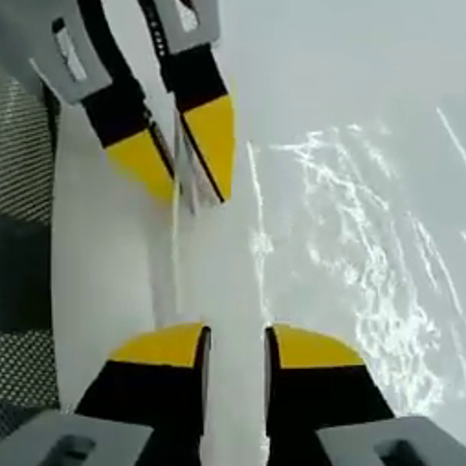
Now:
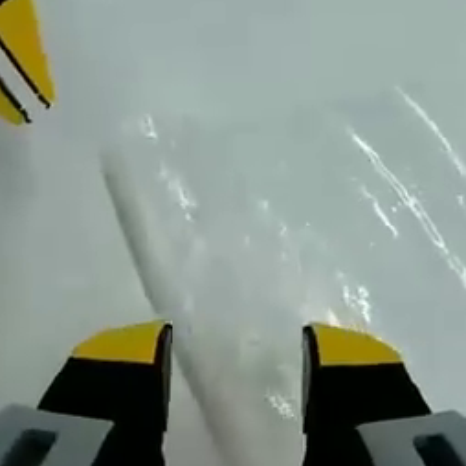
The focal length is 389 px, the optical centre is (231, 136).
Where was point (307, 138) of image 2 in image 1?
[427, 154]
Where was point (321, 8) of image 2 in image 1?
[440, 24]
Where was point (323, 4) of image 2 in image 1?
[441, 20]
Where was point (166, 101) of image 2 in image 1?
[305, 110]
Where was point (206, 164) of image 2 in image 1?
[341, 171]
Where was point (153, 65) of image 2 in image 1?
[291, 73]
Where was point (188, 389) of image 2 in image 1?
hidden
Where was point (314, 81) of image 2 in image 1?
[435, 99]
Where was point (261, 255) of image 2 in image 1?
[384, 256]
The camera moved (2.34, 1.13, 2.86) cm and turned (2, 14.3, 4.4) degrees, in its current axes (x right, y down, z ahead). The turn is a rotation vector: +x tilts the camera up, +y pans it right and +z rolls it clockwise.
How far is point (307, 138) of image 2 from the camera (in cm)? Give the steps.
Same point in image 1: (427, 154)
Lens distortion: too large to triangulate
Depth: about 22.7 cm
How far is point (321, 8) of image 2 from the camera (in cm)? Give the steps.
Same point in image 1: (440, 24)
Lens distortion: too large to triangulate
Depth: about 35.0 cm
